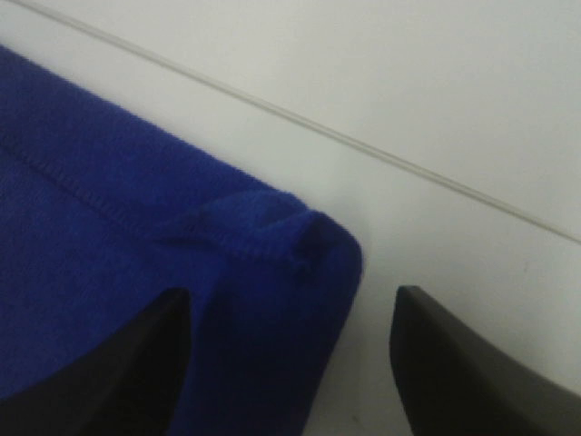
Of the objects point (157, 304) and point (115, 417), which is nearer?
point (115, 417)

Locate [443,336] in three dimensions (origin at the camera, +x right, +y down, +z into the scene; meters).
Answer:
(0.030, 0.027, 0.091)

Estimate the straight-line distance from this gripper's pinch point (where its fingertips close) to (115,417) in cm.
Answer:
5.6

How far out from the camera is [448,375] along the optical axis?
0.285 feet

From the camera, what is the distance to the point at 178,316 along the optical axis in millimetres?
106

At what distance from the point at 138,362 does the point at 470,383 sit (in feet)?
0.191

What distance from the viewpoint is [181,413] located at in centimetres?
13.4

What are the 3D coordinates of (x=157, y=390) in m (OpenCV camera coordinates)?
(-0.027, 0.038, 0.094)

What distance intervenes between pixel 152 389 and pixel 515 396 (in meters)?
0.066

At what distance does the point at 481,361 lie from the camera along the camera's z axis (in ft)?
0.268

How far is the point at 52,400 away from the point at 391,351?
0.083 meters

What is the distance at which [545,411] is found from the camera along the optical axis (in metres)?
0.066

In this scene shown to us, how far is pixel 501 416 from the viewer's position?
2.62 inches

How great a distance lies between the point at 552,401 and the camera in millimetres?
69

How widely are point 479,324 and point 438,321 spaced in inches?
2.24

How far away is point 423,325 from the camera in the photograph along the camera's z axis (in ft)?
0.324

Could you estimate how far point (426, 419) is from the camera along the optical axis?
9.9 cm

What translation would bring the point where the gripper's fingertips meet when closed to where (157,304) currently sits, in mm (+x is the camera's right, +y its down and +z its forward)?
(-31, -8, -16)

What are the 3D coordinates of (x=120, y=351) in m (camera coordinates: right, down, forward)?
(-0.031, 0.027, 0.085)
